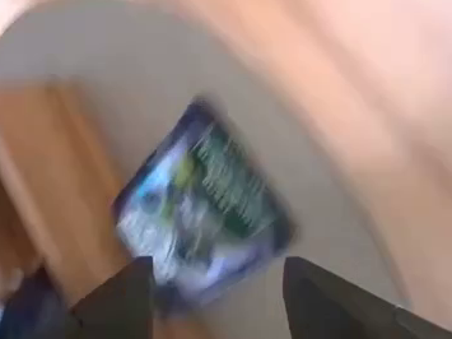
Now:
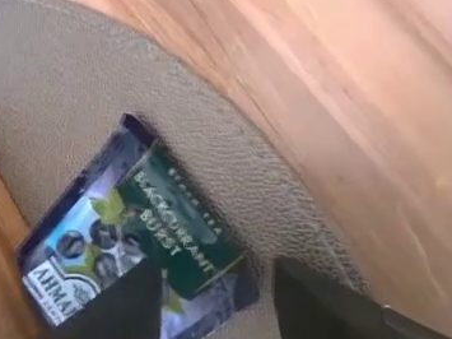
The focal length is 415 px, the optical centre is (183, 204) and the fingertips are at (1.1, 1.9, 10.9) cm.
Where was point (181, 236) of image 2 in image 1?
[231, 199]
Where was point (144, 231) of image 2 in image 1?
[204, 193]
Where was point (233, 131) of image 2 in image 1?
[276, 114]
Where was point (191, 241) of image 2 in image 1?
[239, 203]
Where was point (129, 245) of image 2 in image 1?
[193, 202]
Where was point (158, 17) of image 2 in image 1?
[210, 17]
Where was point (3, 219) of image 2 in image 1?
[102, 176]
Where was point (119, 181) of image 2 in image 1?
[187, 152]
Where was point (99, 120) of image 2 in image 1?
[175, 99]
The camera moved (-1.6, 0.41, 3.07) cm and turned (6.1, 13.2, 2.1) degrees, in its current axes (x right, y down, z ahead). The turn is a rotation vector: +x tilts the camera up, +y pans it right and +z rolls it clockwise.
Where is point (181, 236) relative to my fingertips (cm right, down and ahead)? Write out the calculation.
In image 1: (231, 199)
Lens distortion: small
Corrected for the turn = (231, 199) rotated by (-6.1, -13.2, -2.1) degrees = (135, 243)
Parallax in x = 135 - 181 = -46 px
Pixels from centre = 135 - 183 = -48 px
Depth = (focal length × move right - pixels from centre × move ahead) / parallax = (415 × (-1.6) - (-48) × 3.07) / (-46) = (-664 - (-147.36)) / (-46) = -516.64 / (-46) = 11.2 cm
Right of the camera = (x - centre x) × depth / focal length = (181 - 183) × 11.2 / 415 = -0.1 cm
Down from the camera = (y - centre y) × depth / focal length = (236 - 204) × 11.2 / 415 = 0.9 cm
From the fingertips = (right, down, depth) - fingertips = (-0.1, 0.9, 11.2) - (1.1, 1.9, 10.9) = (-1.2, -1.0, 0.3) cm
Is that point where the fingertips would close? maybe
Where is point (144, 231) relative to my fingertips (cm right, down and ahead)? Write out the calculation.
In image 1: (204, 193)
Lens distortion: small
Corrected for the turn = (204, 193) rotated by (-6.1, -13.2, -2.1) degrees = (108, 239)
Parallax in x = 108 - 144 = -36 px
Pixels from centre = 108 - 183 = -75 px
Depth = (focal length × move right - pixels from centre × move ahead) / parallax = (415 × (-1.6) - (-75) × 3.07) / (-36) = (-664 - (-230.25)) / (-36) = -433.75 / (-36) = 12.0 cm
Right of the camera = (x - centre x) × depth / focal length = (144 - 183) × 12.0 / 415 = -1.1 cm
Down from the camera = (y - centre y) × depth / focal length = (231 - 204) × 12.0 / 415 = 0.8 cm
From the fingertips = (right, down, depth) - fingertips = (-1.1, 0.8, 12.0) - (1.1, 1.9, 10.9) = (-2.2, -1.1, 1.1) cm
Is that point where the fingertips would close? maybe
